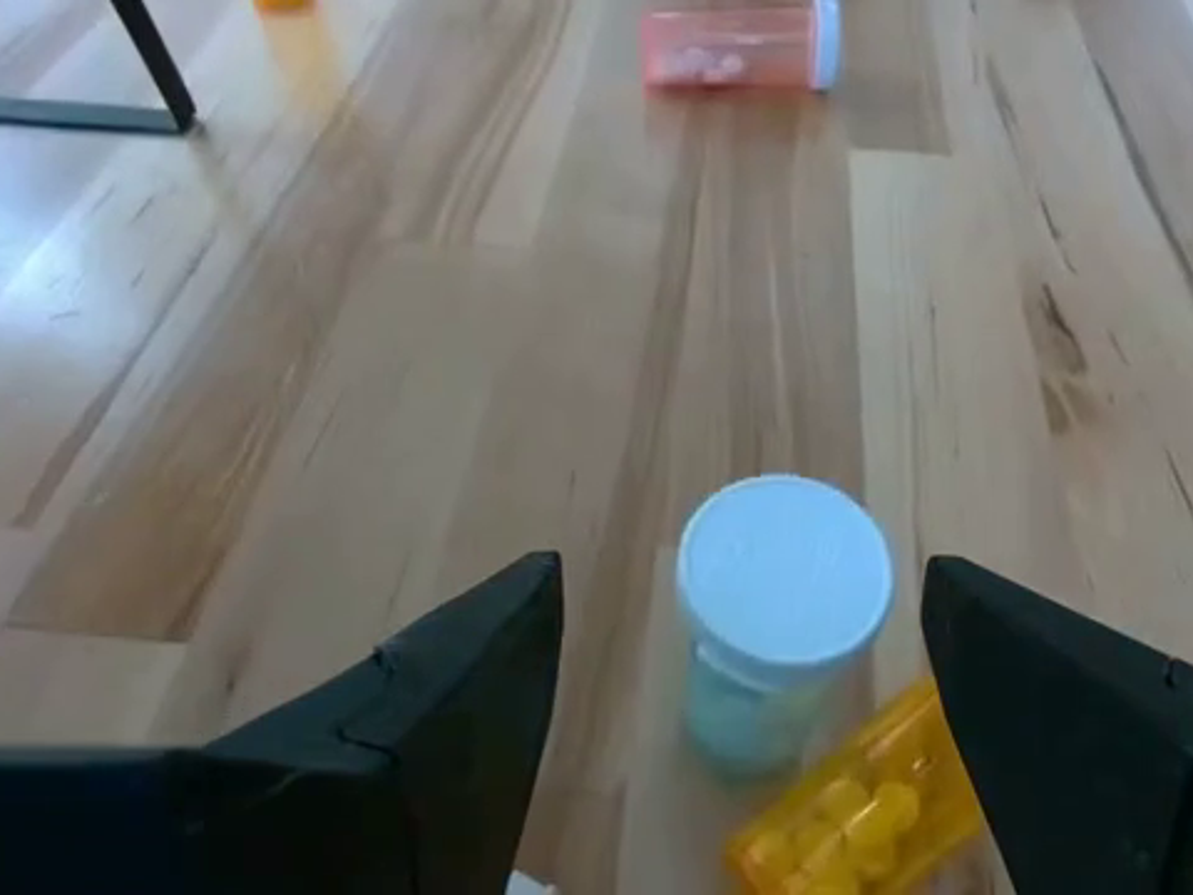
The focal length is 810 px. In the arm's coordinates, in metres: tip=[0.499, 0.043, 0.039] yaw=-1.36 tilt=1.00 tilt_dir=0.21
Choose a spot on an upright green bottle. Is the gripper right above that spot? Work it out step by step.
Upright green bottle: at (779, 625)
Spot straight below the gripper: (760, 594)
Error right in the image ≈ 0.000 m
Error up in the image ≈ -0.009 m
Image right, in the arm's axes = (cos(yaw), sin(yaw)) = (cos(-1.36), sin(-1.36)) = (0.209, -0.978)
Image up, in the arm's axes = (-sin(yaw), cos(yaw)) = (0.978, 0.209)
Move = error right * image right + error up * image up = 0.000 * (0.209, -0.978) + (-0.009) * (0.978, 0.209) = (-0.009, -0.002) m
Target = tip + move = (0.499, 0.043) + (-0.009, -0.002) = (0.490, 0.041) m
Length of the move = sqrt((-0.009)^2 + (-0.002)^2) = 0.009 m
Lined up (within 0.02 m)? 0.009 < 0.02, so yes
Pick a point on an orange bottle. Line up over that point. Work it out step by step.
Orange bottle: at (861, 801)
Spot straight below the gripper: (760, 594)
Error right in the image ≈ 0.018 m
Error up in the image ≈ -0.016 m
Image right, in the arm's axes = (cos(yaw), sin(yaw)) = (cos(-1.36), sin(-1.36)) = (0.209, -0.978)
Image up, in the arm's axes = (-sin(yaw), cos(yaw)) = (0.978, 0.209)
Move = error right * image right + error up * image up = 0.018 * (0.209, -0.978) + (-0.016) * (0.978, 0.209) = (-0.012, -0.021) m
Target = tip + move = (0.499, 0.043) + (-0.012, -0.021) = (0.487, 0.022) m
Length of the move = sqrt((-0.012)^2 + (-0.021)^2) = 0.024 m
Lined up before the move (within 0.02 m)? 0.024 >= 0.02, so no
